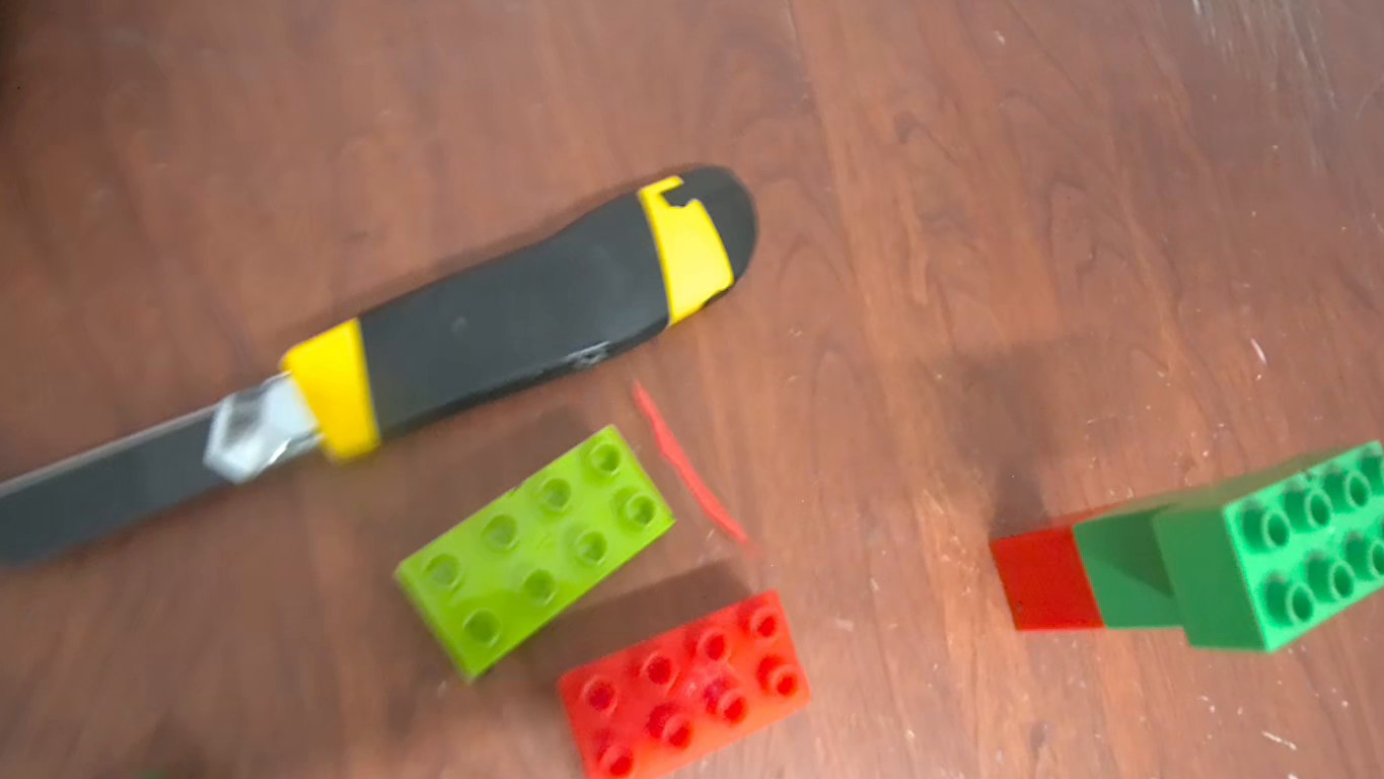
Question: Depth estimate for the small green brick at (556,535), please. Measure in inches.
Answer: 7.0 inches or so.

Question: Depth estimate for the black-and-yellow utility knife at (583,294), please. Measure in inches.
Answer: 7.6 inches or so.

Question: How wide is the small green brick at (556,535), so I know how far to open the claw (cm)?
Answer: That'd be about 3.1 centimeters.

